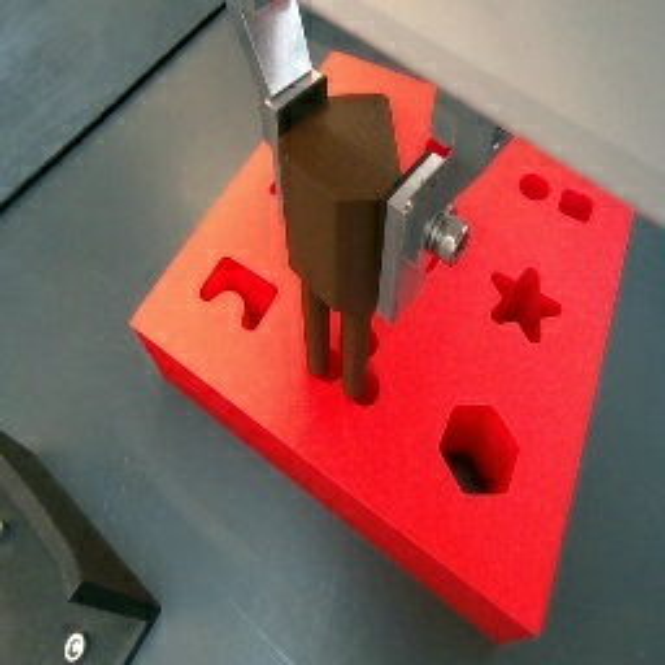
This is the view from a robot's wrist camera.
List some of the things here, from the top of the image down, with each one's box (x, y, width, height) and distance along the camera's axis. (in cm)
1. red shape sorting board: [132, 55, 499, 587], 23.1 cm
2. black plastic part: [0, 434, 158, 231], 21.3 cm

